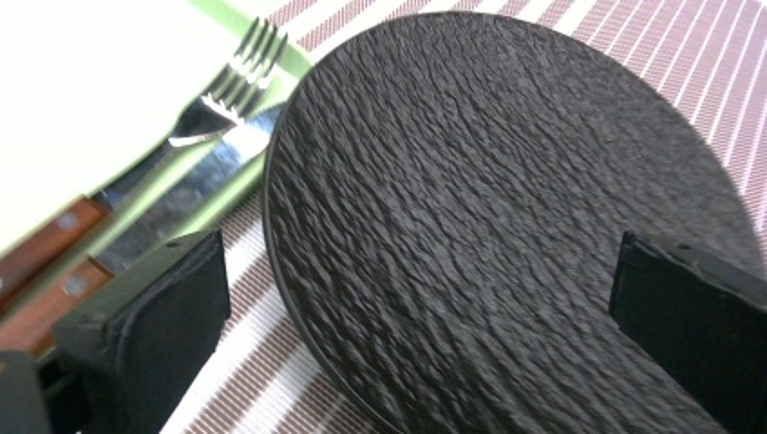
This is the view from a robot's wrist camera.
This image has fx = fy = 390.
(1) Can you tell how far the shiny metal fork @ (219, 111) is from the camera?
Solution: Looks like 6.8 inches.
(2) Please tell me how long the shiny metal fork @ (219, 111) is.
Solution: That's around 2.6 inches.
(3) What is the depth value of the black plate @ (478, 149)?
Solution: 7.2 inches or so.
